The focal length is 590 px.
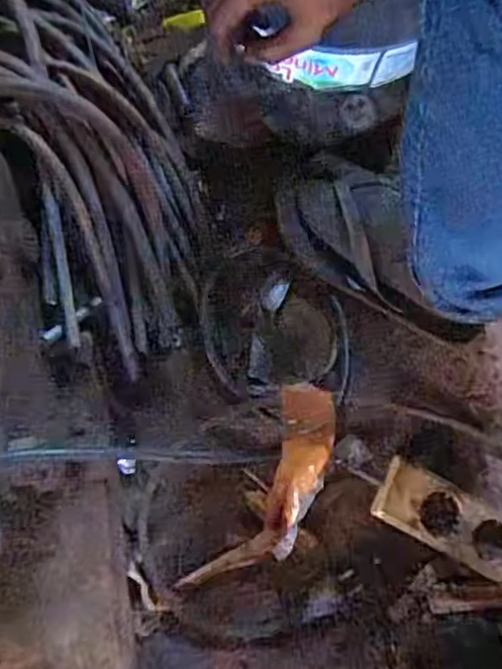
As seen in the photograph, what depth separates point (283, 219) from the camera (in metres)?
0.640

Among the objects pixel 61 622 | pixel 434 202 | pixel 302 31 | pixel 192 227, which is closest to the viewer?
pixel 302 31

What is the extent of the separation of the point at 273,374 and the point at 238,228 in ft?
0.535

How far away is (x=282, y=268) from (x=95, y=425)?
0.808 ft

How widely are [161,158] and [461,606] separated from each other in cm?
53.3

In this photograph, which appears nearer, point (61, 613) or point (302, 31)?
point (302, 31)

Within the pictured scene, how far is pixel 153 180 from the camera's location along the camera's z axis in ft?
2.000

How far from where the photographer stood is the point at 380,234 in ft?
2.012

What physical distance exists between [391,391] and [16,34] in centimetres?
51.9

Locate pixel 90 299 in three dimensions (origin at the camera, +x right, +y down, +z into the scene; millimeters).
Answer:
(-153, -36, 568)

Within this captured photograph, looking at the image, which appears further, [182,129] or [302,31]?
[182,129]

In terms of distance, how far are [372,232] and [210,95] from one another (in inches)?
9.85

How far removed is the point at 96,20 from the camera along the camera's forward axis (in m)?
0.652

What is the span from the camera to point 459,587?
0.594 m

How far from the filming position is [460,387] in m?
0.625

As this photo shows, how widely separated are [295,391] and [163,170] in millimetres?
270

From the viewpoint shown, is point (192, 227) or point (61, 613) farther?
point (192, 227)

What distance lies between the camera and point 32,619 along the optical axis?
548mm

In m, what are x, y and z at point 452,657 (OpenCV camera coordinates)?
(0.188, 0.296, 0.583)

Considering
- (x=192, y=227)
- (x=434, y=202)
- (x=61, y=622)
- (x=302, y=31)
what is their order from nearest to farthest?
(x=302, y=31) → (x=434, y=202) → (x=61, y=622) → (x=192, y=227)

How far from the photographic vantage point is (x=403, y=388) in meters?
0.621

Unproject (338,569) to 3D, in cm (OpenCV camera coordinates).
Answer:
(8.6, 22.5, 60.6)

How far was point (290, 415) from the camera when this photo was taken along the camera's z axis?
54.6cm
